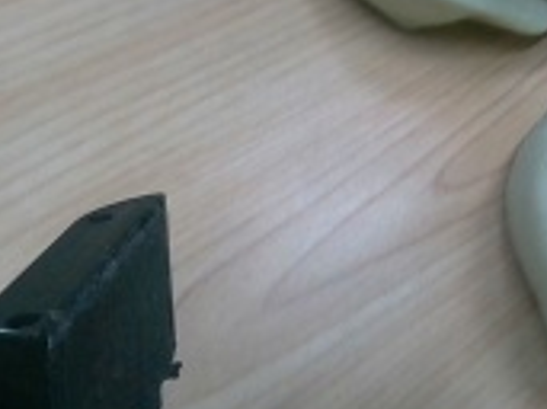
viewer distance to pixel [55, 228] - 14.5 cm
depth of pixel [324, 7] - 19.3 cm
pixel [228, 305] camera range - 13.6 cm
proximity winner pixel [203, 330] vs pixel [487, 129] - pixel [203, 330]
